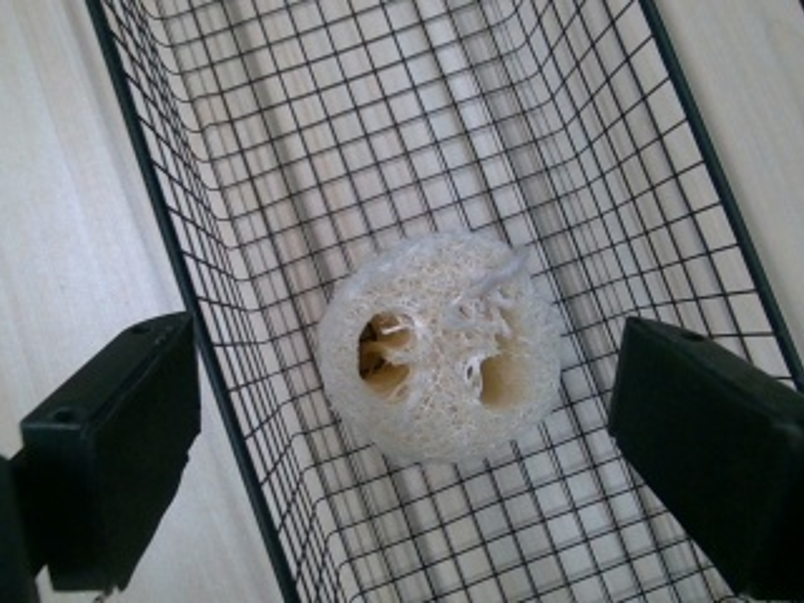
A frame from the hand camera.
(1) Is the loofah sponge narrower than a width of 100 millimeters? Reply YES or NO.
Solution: YES
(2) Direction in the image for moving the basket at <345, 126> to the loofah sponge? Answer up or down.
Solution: down
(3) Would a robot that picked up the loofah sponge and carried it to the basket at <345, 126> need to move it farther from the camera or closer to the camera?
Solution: farther
